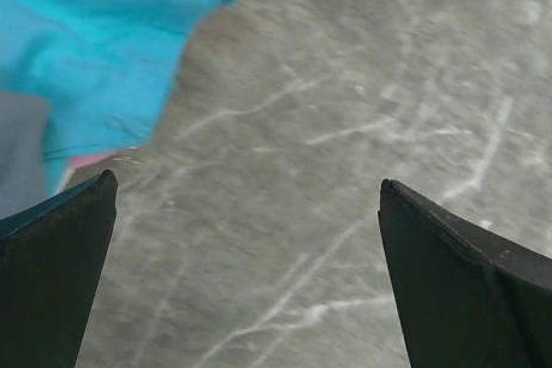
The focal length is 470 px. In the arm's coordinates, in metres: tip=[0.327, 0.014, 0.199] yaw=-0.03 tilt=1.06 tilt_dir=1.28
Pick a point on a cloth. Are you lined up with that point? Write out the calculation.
Cloth: pixel (63, 15)
Where the gripper would land if lowered straight down: (142, 187)
Error right in the image ≈ -0.057 m
Error up in the image ≈ 0.076 m
Image right, in the arm's axes = (cos(yaw), sin(yaw)) = (cos(-0.03), sin(-0.03)) = (1.000, -0.030)
Image up, in the arm's axes = (-sin(yaw), cos(yaw)) = (0.030, 1.000)
Move = error right × image right + error up × image up = -0.057 × (1.000, -0.030) + 0.076 × (0.030, 1.000) = (-0.055, 0.078) m
Target = tip + move = (0.327, 0.014) + (-0.055, 0.078) = (0.272, 0.092) m
Length of the move = √((-0.055)² + 0.078²) = 0.095 m
Lined up (within 0.02 m)? 0.095 ≥ 0.02, so no
